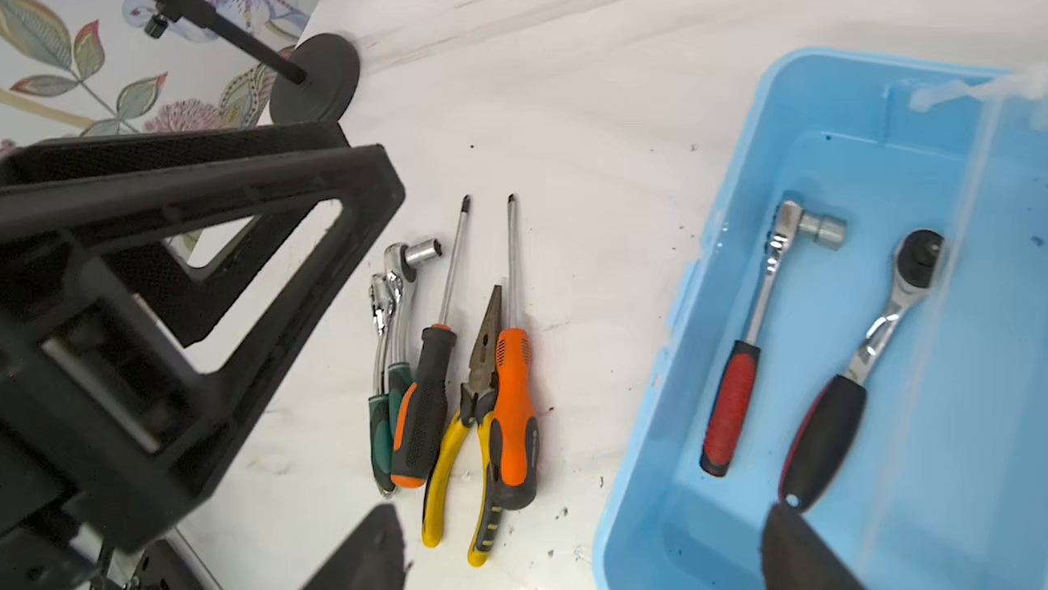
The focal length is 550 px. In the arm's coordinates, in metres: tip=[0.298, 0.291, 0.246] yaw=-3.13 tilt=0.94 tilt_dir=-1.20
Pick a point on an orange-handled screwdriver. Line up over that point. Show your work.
Orange-handled screwdriver: pixel (508, 431)
Where the gripper would land: (761, 490)
Error right in the picture ≈ -0.140 m
Error up in the picture ≈ 0.030 m
Picture right, in the arm's axes = (cos(yaw), sin(yaw)) = (cos(-3.13), sin(-3.13)) = (-1.000, -0.012)
Picture up, in the arm's axes = (-sin(yaw), cos(yaw)) = (0.012, -1.000)
Move = error right × picture right + error up × picture up = -0.140 × (-1.000, -0.012) + 0.030 × (0.012, -1.000) = (0.140, -0.028) m
Goal = tip + move = (0.298, 0.291) + (0.140, -0.028) = (0.438, 0.263) m
Distance to move = √(0.140² + (-0.028)²) = 0.143 m
Lined up to begin with (within 0.02 m)? 0.143 ≥ 0.02, so no
